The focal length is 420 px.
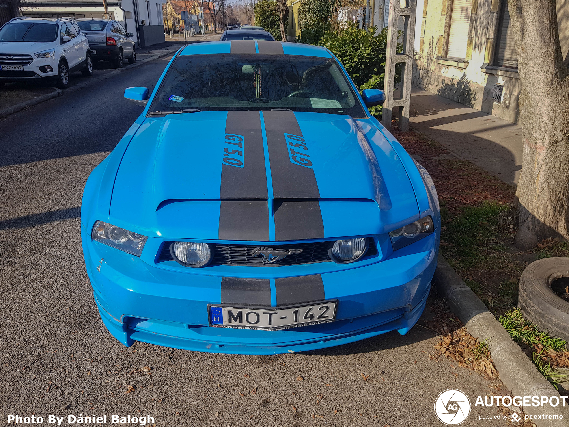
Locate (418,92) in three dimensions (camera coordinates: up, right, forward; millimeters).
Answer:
(3574, 3961, 12445)

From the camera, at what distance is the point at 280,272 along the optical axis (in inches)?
82.2

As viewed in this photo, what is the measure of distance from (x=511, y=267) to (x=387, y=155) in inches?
61.7

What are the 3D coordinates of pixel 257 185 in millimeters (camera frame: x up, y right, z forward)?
(151, -143, 2271)

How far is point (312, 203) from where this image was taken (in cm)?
221

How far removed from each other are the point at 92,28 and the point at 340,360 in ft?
64.0

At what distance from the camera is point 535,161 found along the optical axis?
3494mm

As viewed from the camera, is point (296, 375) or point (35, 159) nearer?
point (296, 375)

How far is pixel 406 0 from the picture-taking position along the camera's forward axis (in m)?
7.27

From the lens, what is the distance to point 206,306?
2.02 metres

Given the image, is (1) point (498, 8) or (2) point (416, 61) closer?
(1) point (498, 8)

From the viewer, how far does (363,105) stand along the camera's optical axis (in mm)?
3473

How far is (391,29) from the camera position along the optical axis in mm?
6977

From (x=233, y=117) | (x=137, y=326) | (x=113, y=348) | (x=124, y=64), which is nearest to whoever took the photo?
(x=137, y=326)

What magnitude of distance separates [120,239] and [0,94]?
1097 centimetres

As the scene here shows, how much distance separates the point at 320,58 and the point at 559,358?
2911mm

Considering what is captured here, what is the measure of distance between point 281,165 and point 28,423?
6.07ft

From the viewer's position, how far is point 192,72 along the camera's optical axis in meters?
3.53

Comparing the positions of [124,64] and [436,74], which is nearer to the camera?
[436,74]

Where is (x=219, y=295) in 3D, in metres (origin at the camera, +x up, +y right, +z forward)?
(-0.39, -0.31, 2.01)

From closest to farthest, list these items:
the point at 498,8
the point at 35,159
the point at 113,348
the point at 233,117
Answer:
the point at 113,348
the point at 233,117
the point at 35,159
the point at 498,8

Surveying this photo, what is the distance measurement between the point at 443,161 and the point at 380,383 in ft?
14.5

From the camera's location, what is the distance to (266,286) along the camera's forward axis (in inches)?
80.1
